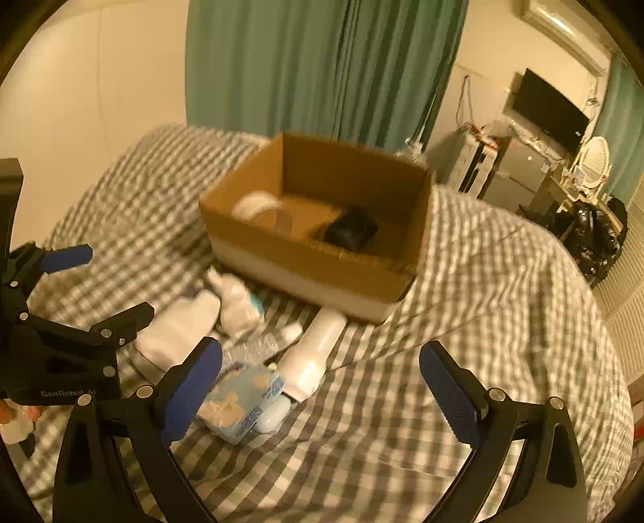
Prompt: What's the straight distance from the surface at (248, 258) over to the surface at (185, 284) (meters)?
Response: It's about 0.079 meters.

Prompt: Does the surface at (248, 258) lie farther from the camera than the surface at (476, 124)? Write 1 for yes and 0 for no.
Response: 0

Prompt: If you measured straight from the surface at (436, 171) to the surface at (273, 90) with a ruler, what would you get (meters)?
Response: Somewhere around 1.372 meters.

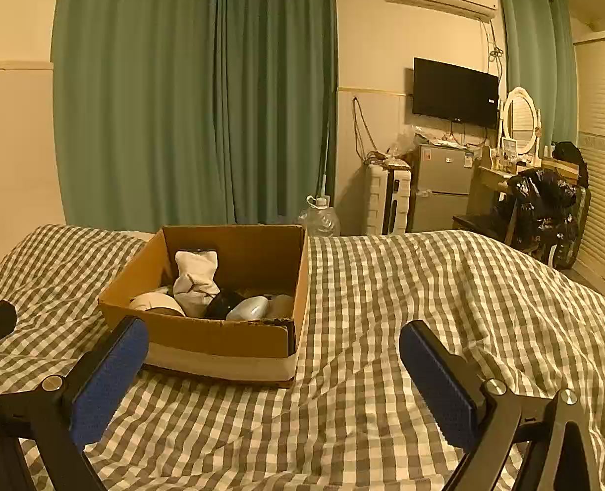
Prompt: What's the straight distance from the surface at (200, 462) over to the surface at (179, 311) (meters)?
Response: It's about 0.156 meters.

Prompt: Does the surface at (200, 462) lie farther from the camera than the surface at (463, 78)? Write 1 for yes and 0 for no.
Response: 0

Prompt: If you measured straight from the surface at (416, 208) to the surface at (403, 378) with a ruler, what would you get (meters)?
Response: Somewhere around 1.600 meters.

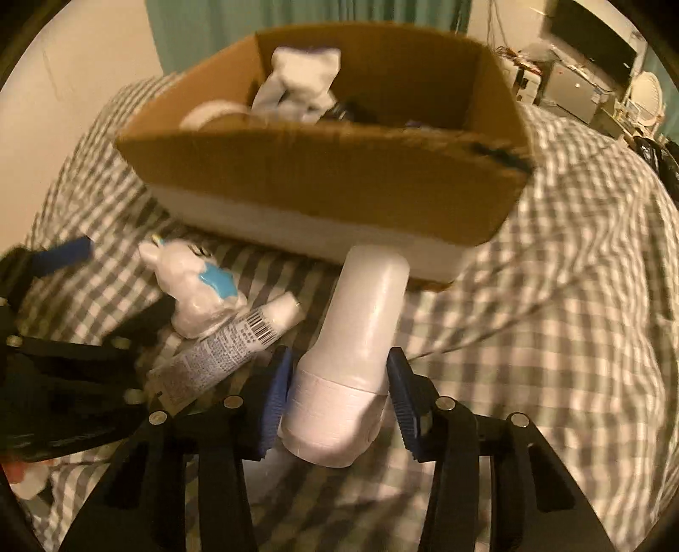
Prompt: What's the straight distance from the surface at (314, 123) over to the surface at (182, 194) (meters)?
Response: It's about 0.089 meters.

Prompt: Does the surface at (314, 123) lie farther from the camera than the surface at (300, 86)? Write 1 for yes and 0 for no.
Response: 0

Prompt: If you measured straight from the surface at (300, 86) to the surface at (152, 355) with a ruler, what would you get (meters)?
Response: Somewhere around 0.178 meters.

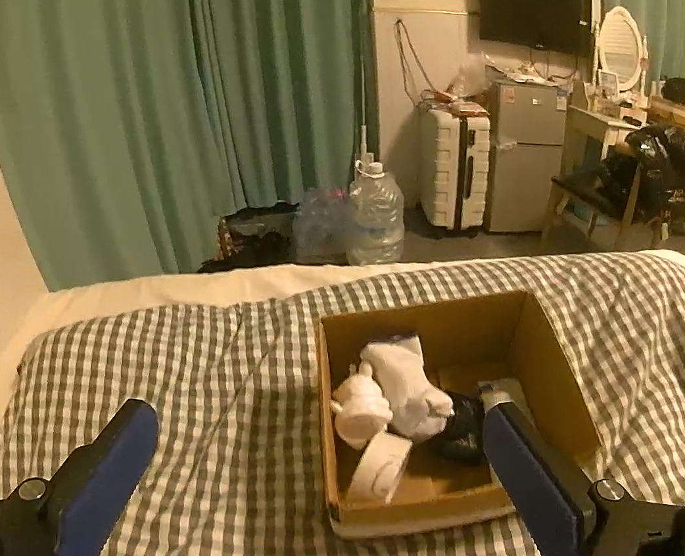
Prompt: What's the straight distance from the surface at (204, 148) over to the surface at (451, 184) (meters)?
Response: It's about 1.165 meters.

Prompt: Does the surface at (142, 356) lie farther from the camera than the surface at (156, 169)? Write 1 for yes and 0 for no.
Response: 0

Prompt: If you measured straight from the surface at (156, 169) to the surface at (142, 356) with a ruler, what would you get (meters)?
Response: Somewhere around 1.152 meters.

